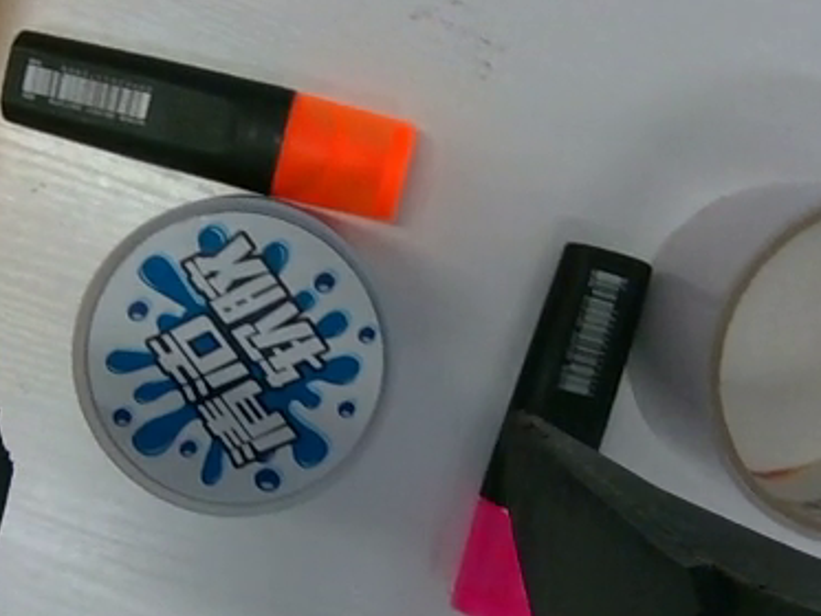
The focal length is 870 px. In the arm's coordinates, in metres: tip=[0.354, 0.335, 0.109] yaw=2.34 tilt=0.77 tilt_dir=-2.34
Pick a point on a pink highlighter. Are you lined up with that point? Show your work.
Pink highlighter: at (571, 372)
Where the gripper would land if lowered straight down: (260, 409)
Gap right in the picture ≈ 0.077 m
Gap up in the picture ≈ -0.001 m
Picture right, in the arm's axes = (cos(yaw), sin(yaw)) = (cos(2.34), sin(2.34)) = (-0.696, 0.718)
Picture up, in the arm's axes = (-sin(yaw), cos(yaw)) = (-0.718, -0.696)
Move = gap right × picture right + gap up × picture up = 0.077 × (-0.696, 0.718) + (-0.001) × (-0.718, -0.696) = (-0.053, 0.056) m
Target = tip + move = (0.354, 0.335) + (-0.053, 0.056) = (0.301, 0.391) m
Length of the move = √((-0.053)² + 0.056²) = 0.077 m
Lined up (within 0.02 m)? 0.077 ≥ 0.02, so no
